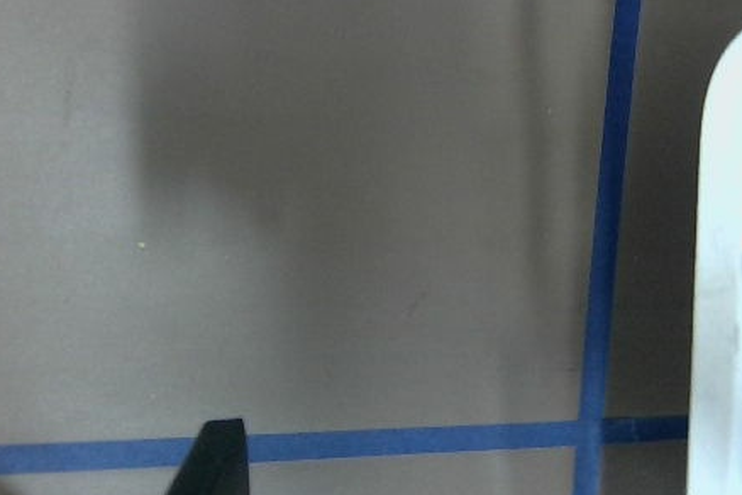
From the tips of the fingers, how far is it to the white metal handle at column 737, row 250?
about 2.6 in
